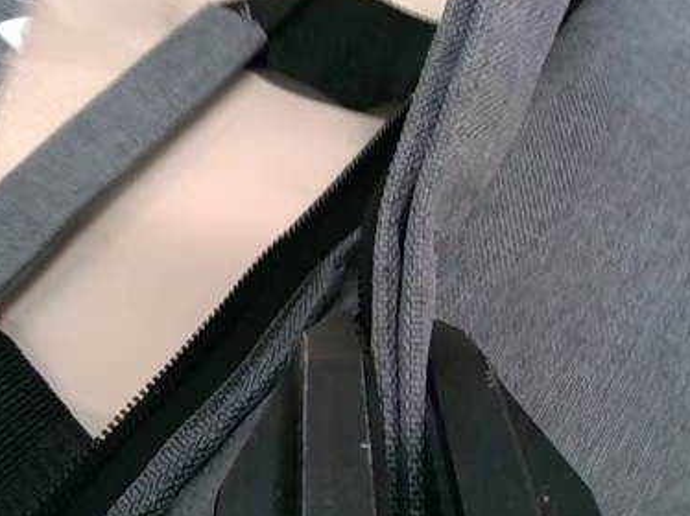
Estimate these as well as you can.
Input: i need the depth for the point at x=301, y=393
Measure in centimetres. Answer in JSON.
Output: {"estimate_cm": 7.1}
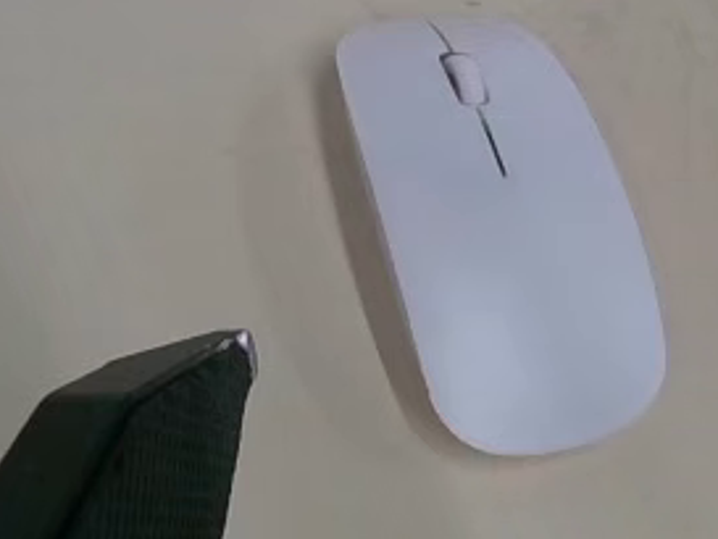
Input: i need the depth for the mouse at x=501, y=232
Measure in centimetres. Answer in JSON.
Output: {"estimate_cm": 21.8}
